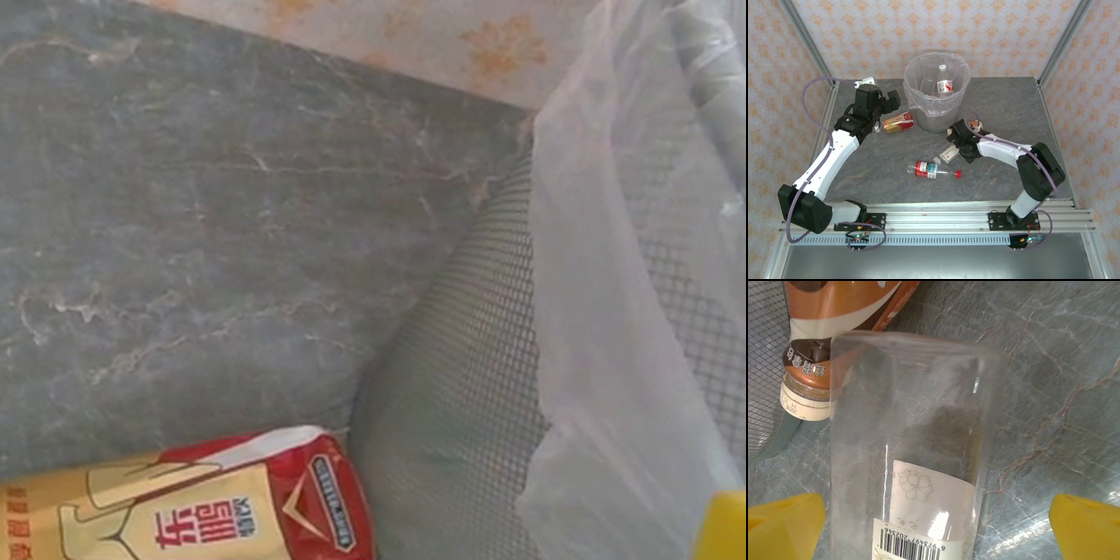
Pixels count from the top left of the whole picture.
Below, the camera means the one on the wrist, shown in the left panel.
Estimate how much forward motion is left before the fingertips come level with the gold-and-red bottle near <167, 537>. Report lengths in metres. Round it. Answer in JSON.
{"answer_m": 0.15}
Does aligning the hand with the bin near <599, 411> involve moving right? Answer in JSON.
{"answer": true}
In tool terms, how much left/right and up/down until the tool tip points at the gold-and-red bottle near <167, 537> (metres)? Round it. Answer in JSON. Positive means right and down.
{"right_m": -0.04, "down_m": 0.16}
